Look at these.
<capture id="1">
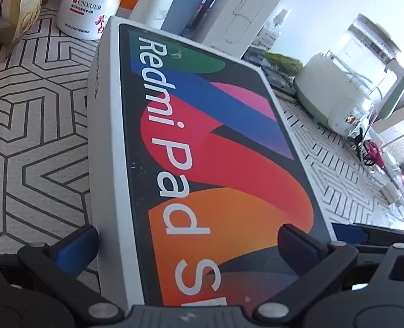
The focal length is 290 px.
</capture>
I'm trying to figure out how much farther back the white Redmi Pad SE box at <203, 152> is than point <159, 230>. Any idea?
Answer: approx. 0.045 meters
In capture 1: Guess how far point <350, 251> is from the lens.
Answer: approx. 0.092 meters
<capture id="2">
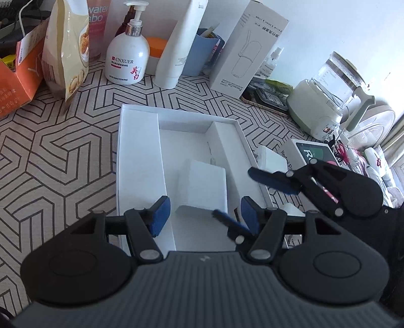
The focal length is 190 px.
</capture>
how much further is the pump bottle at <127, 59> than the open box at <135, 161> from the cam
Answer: approx. 0.070 meters
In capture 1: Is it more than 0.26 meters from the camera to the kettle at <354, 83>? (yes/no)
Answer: yes
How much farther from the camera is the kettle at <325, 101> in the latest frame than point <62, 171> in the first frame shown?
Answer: 0.201 meters
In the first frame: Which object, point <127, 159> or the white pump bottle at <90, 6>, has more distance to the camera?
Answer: the white pump bottle at <90, 6>
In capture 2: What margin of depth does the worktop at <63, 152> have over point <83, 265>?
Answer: approx. 0.129 meters
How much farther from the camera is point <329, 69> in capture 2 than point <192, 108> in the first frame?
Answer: 0.173 meters
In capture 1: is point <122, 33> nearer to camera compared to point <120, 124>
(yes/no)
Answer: no
